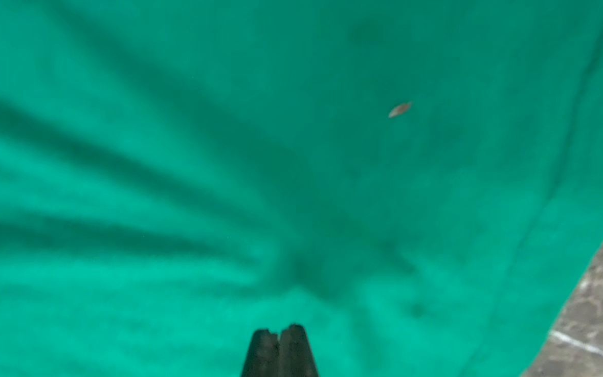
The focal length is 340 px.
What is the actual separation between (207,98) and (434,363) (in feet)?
0.381

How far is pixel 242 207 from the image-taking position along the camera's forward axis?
4.01 inches

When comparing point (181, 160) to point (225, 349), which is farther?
point (225, 349)

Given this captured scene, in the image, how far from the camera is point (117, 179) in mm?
93

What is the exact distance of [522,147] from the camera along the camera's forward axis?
102 mm

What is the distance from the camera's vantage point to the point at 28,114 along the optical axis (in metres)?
0.083

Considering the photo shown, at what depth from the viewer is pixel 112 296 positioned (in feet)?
0.355

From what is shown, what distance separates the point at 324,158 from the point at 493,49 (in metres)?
0.052

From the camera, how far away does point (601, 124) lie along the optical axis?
0.329 feet

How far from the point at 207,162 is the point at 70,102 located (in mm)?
38

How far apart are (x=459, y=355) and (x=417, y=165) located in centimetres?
7.1

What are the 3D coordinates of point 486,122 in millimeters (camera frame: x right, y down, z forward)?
(51, -18, 98)

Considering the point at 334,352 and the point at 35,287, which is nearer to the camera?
the point at 35,287

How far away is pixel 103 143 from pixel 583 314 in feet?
0.544

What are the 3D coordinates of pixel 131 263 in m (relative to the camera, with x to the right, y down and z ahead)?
(-0.052, 0.021, 0.104)

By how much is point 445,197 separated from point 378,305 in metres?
0.040

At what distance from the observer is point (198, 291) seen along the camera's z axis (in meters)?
0.111

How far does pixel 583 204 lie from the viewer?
0.111 meters

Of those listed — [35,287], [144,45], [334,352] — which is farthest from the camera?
[334,352]

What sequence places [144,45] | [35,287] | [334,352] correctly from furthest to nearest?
[334,352] → [35,287] → [144,45]

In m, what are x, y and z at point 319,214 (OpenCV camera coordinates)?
(0.005, 0.007, 0.106)

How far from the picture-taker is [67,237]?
0.322 ft

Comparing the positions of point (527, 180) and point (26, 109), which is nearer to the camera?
point (26, 109)
